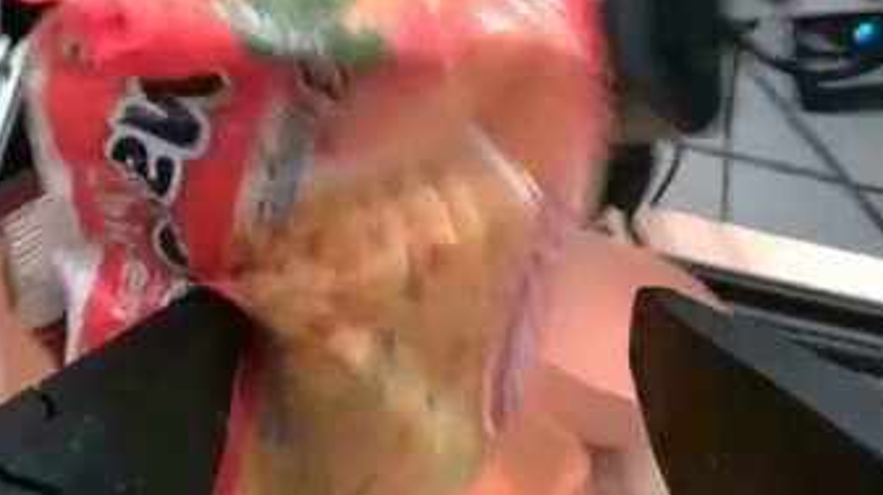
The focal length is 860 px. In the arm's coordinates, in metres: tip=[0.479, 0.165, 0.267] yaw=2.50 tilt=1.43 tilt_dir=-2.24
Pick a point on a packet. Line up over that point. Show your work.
Packet: at (302, 223)
Where the gripper would land: (437, 319)
Error right in the image ≈ -0.019 m
Error up in the image ≈ -0.001 m
Image right, in the arm's axes = (cos(yaw), sin(yaw)) = (cos(2.50), sin(2.50)) = (-0.801, 0.598)
Image up, in the arm's axes = (-sin(yaw), cos(yaw)) = (-0.598, -0.801)
Move = error right · image right + error up · image up = -0.019 · (-0.801, 0.598) + (-0.001) · (-0.598, -0.801) = (0.016, -0.011) m
Goal = tip + move = (0.479, 0.165) + (0.016, -0.011) = (0.495, 0.154) m
Length of the move = √(0.016² + (-0.011)²) = 0.019 m
Lined up to begin with (within 0.02 m)? 0.019 < 0.02, so yes
